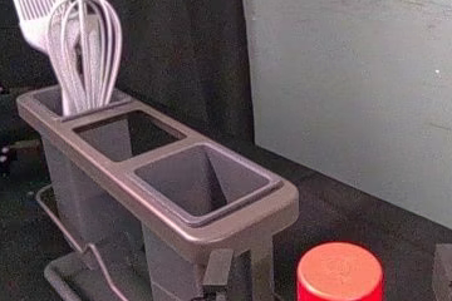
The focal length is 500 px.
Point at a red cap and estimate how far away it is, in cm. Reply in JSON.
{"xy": [340, 296], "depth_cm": 15.7}
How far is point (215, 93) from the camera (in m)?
1.03
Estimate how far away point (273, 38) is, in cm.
98.0
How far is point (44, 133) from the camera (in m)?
0.31
